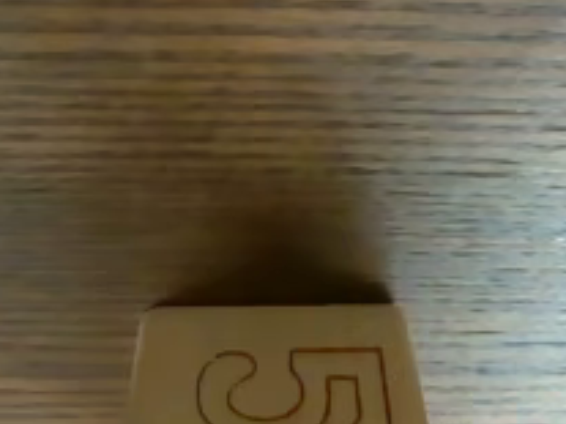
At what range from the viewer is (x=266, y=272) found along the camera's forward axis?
0.100 m

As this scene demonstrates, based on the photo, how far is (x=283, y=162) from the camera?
0.091 meters

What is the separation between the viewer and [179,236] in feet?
0.315

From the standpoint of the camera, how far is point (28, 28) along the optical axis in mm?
80

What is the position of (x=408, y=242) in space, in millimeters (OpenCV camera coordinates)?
(14, 3, 99)

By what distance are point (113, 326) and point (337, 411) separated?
0.103 ft

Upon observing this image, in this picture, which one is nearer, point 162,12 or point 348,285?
point 162,12

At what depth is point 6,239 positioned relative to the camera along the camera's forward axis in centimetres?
9.5

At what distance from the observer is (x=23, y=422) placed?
0.367 ft

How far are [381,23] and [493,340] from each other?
4.5cm

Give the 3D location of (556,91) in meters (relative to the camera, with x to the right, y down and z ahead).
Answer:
(0.027, -0.012, 0.088)

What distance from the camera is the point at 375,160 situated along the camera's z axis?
0.301 feet

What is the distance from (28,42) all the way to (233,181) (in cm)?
2.5

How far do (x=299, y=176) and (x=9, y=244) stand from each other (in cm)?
3.2

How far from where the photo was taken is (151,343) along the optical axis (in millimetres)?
94

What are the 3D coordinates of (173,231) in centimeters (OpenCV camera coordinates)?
(-1.2, 0.2, 9.6)

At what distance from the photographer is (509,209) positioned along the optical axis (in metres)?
0.097
